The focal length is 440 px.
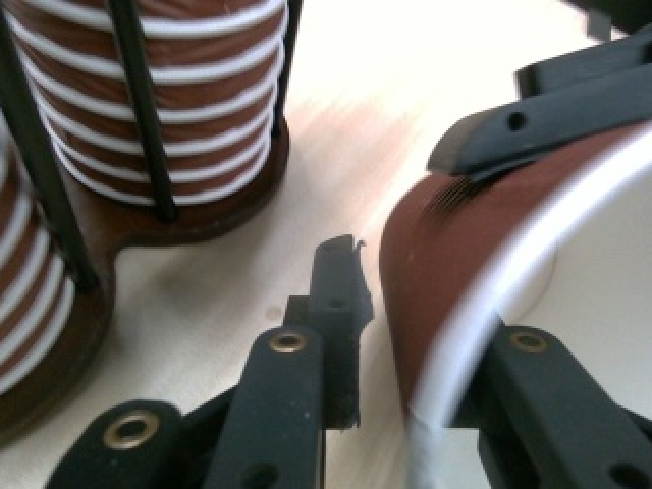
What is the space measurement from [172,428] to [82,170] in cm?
13.1

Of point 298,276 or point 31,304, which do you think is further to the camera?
point 298,276

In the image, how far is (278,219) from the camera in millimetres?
196

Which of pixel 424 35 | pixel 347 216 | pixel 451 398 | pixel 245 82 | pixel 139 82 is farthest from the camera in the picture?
pixel 424 35

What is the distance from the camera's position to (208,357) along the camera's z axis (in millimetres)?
159

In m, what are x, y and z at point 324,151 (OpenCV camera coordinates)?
(0.000, -0.047, 0.224)

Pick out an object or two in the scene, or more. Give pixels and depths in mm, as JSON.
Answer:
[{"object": "dark holder", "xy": [164, 219], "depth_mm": 170}]

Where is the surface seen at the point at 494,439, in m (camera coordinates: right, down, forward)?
(0.026, 0.030, 0.068)

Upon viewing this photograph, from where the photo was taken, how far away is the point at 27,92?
88 millimetres

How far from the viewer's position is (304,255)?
0.19m

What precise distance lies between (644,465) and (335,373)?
0.04 meters

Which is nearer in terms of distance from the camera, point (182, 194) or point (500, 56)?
point (182, 194)

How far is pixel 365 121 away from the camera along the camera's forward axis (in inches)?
9.56

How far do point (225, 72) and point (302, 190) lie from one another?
84mm

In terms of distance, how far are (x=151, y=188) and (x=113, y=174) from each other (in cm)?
1.3

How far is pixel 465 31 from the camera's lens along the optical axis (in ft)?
1.04

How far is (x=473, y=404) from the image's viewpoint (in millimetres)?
74

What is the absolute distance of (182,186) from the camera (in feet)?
0.54
